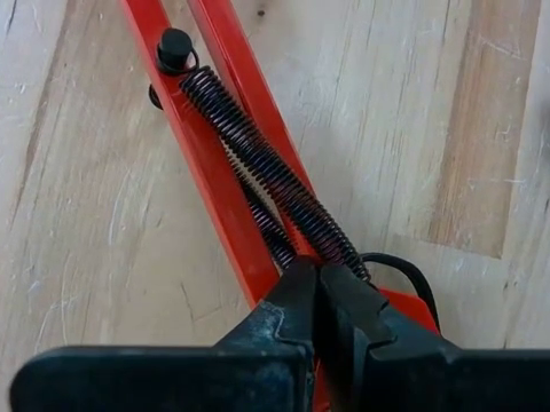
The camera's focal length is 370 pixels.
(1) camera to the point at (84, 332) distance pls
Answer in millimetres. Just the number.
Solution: 119
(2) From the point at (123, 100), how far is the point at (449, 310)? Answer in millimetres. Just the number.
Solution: 134
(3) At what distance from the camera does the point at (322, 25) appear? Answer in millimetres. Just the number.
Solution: 133
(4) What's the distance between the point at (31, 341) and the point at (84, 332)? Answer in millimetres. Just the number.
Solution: 16
